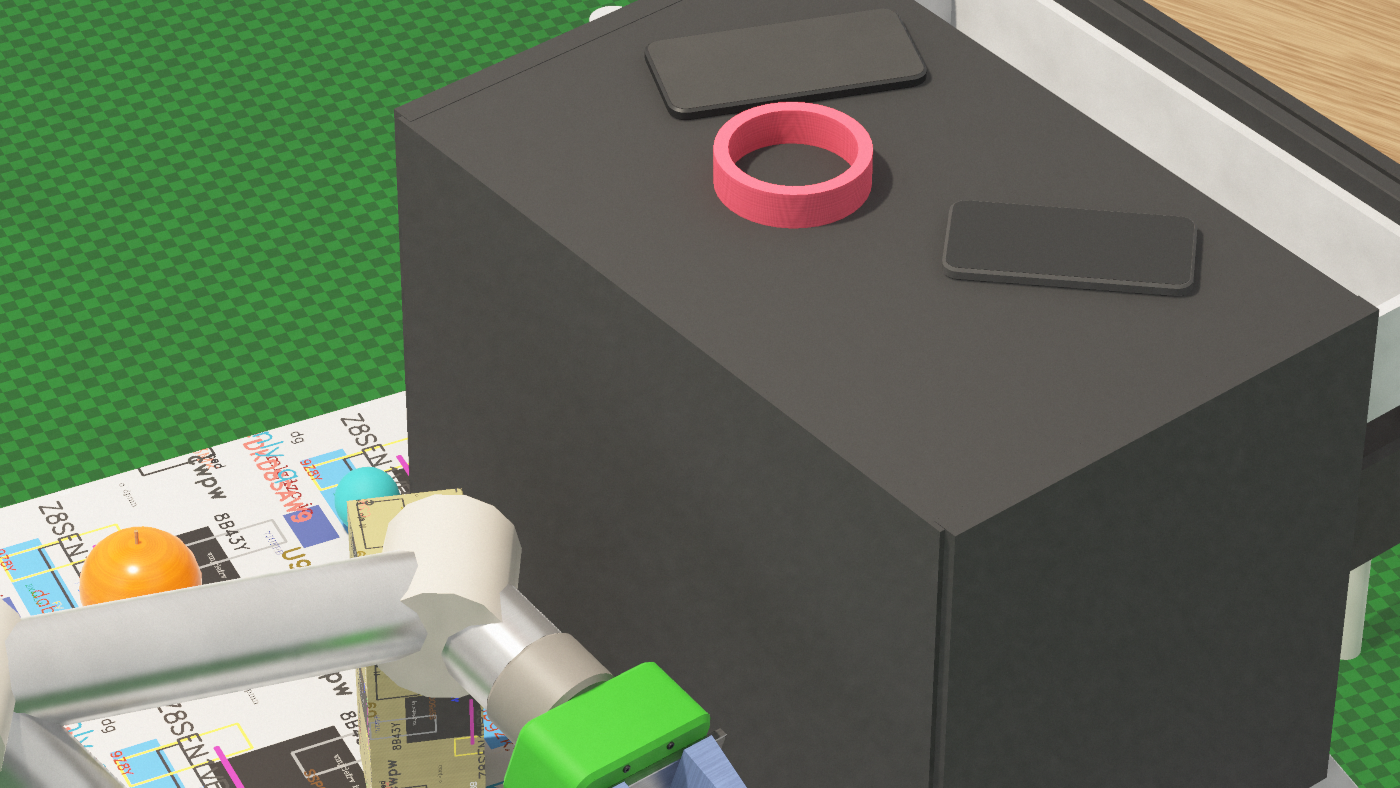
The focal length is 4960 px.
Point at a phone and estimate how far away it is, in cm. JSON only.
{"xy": [784, 63], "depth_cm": 298.4}
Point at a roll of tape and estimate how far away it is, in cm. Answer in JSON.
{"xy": [792, 199], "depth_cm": 285.4}
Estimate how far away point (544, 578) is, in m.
3.036
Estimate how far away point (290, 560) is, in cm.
318.9
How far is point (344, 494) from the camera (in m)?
3.187
